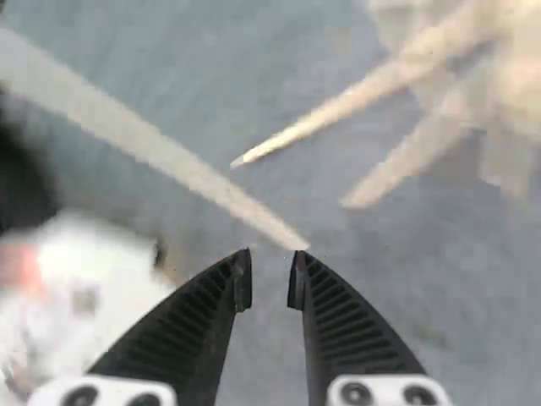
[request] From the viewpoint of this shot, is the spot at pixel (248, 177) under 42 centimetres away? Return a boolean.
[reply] true
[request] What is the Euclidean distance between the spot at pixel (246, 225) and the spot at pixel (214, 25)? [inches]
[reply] around 4.1 inches
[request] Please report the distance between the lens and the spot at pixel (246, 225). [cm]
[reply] around 22.1 centimetres
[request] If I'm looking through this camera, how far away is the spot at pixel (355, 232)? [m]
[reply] around 0.222 metres
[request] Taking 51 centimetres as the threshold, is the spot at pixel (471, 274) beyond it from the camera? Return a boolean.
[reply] false
